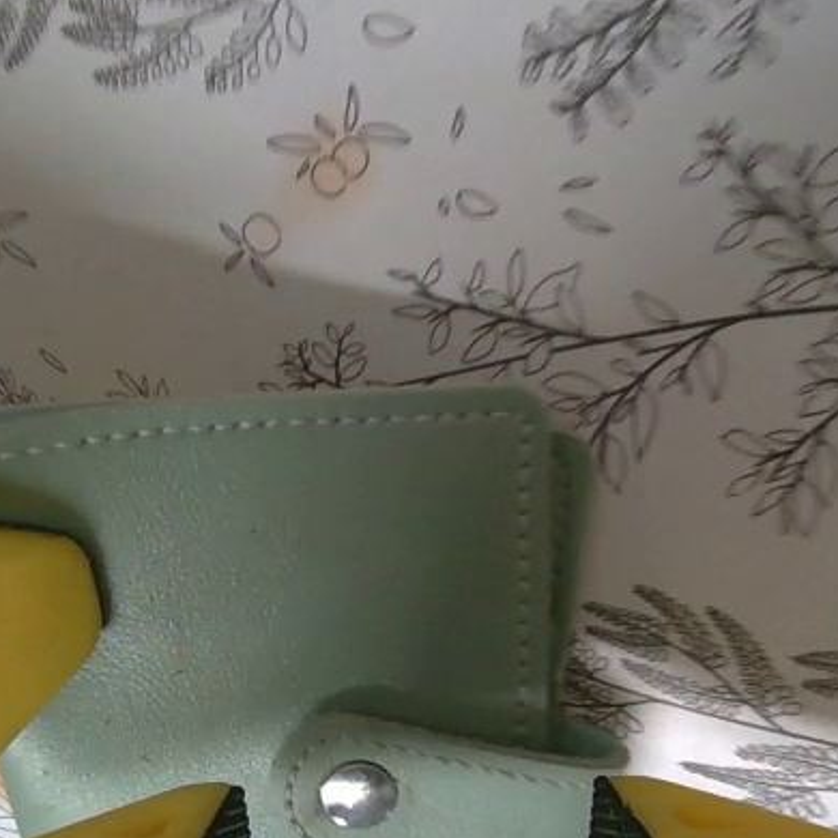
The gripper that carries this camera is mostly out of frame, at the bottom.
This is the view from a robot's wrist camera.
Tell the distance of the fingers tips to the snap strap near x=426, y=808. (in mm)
17 mm
